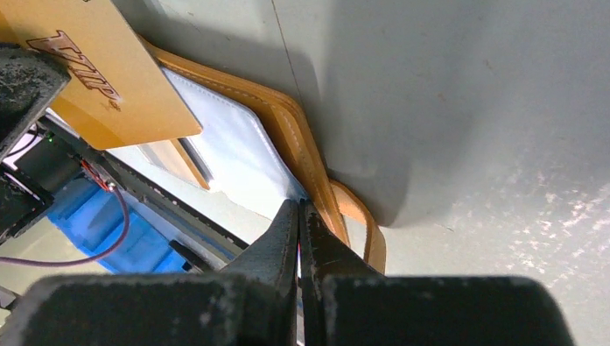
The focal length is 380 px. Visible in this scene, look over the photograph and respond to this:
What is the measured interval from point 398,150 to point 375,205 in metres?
0.04

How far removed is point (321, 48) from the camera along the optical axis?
0.08 metres

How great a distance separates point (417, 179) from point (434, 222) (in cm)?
1.9

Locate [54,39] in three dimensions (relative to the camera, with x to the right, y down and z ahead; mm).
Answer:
(-78, -42, 115)

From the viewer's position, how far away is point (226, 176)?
175mm

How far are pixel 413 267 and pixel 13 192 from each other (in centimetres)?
48.5

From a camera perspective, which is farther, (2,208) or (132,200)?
(132,200)

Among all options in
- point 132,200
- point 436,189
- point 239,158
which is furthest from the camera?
point 132,200

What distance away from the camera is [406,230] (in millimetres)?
125

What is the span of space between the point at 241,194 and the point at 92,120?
0.07 meters

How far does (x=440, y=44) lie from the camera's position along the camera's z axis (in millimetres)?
64

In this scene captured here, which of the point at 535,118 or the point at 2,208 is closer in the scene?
the point at 535,118

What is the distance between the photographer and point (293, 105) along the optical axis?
0.339 ft

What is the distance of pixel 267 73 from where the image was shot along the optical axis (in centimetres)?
10.3

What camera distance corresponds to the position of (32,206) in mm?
448

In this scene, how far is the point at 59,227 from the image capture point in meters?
0.72

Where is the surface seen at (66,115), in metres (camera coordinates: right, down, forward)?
(-0.093, -0.023, 0.145)

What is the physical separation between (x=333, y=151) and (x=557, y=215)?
0.06 m

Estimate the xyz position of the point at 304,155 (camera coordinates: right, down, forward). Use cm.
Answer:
(0.0, -0.5, 11.3)

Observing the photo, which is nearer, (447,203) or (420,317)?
(420,317)

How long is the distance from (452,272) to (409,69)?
0.274 ft

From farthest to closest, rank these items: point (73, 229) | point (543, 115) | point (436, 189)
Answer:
point (73, 229)
point (436, 189)
point (543, 115)

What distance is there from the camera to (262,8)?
8.4 centimetres
